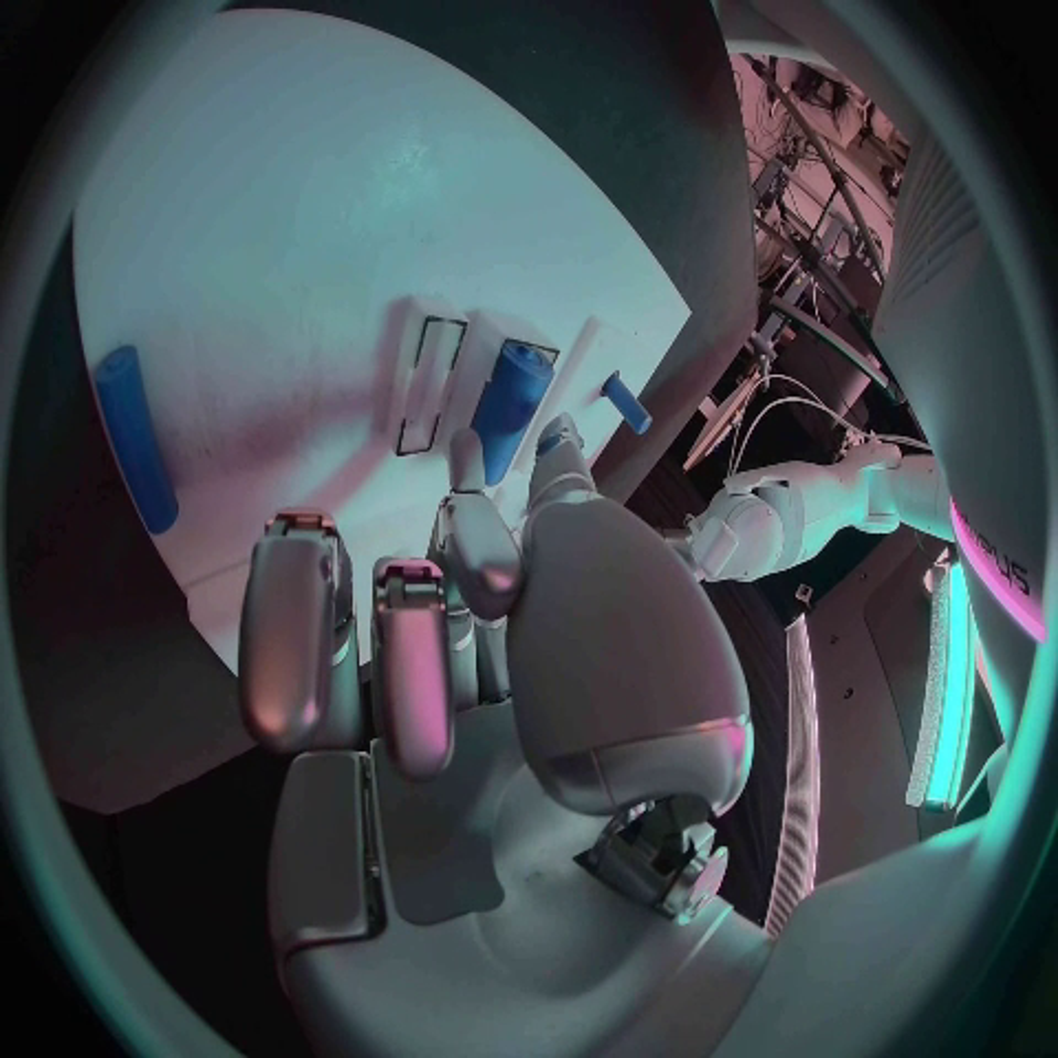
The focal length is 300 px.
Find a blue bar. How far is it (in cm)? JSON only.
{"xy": [510, 395], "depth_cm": 12.4}
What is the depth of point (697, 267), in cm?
19.9
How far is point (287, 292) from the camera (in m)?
0.061
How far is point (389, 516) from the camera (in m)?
0.168
